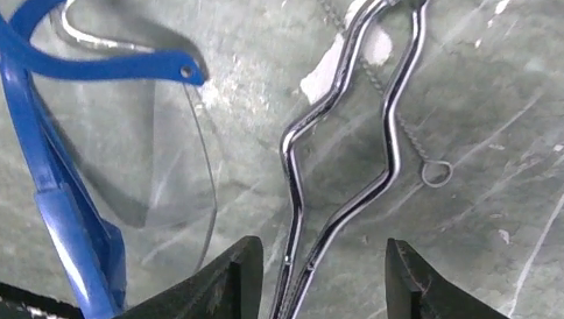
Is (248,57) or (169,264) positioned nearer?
(248,57)

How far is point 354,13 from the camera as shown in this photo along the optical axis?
13.6cm

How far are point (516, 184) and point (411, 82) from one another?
46 millimetres

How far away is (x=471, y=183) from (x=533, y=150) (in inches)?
0.80

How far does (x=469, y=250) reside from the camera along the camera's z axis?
0.158 metres

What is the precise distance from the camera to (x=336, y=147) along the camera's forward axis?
0.152 m

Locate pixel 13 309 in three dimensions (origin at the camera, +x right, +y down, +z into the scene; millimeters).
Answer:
(-102, 57, 202)

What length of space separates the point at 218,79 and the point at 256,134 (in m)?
0.019

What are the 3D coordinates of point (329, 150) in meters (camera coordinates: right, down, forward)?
(0.015, -0.003, 0.153)

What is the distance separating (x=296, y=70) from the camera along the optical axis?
0.145m

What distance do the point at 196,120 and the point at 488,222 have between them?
0.316 feet

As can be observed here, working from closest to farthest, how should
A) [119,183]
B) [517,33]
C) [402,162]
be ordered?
[517,33]
[402,162]
[119,183]

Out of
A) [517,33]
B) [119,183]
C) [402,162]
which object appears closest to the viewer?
[517,33]

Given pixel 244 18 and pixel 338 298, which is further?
pixel 338 298

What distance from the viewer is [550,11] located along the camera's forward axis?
0.126m

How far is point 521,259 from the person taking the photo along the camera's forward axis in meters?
0.156

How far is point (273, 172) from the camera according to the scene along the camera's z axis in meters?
0.160

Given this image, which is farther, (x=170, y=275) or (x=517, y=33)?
(x=170, y=275)

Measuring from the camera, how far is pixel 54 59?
12.8cm

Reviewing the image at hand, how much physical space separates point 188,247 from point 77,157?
4.5 centimetres

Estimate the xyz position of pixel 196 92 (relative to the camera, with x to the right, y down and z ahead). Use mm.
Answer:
(-25, -19, 153)

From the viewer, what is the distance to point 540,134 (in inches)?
5.47

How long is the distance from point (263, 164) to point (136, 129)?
0.132ft
